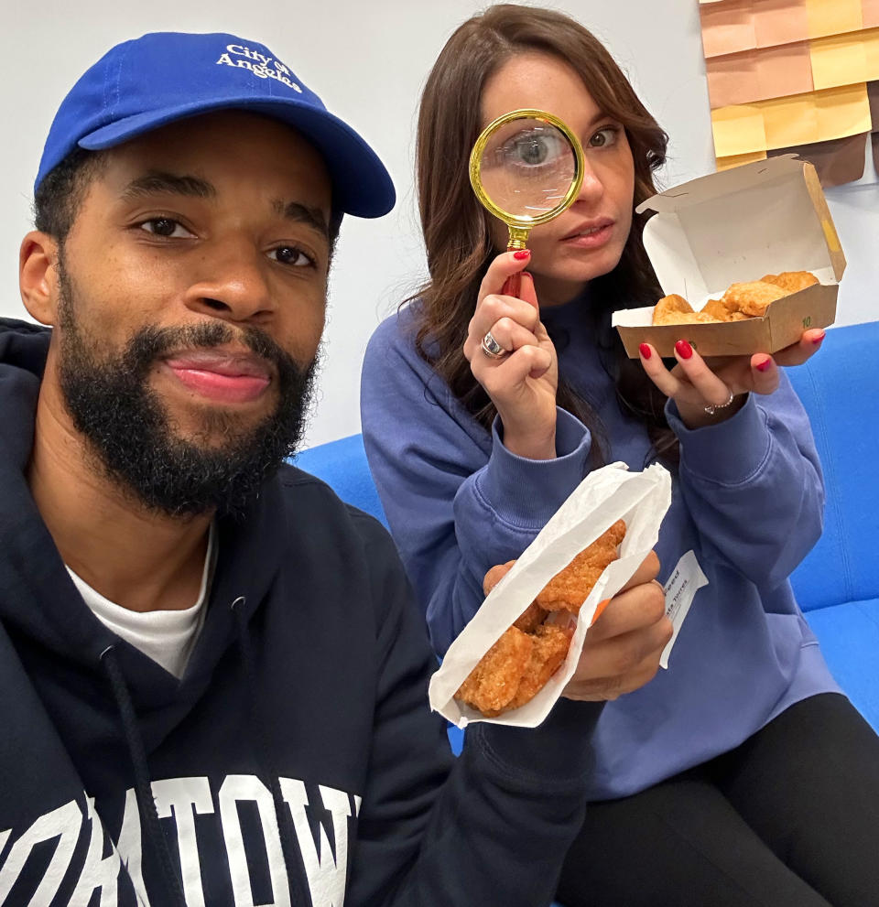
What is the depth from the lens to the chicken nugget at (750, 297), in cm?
127.2
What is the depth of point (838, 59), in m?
2.406
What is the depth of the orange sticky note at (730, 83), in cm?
246.7
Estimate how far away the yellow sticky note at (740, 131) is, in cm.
249.4
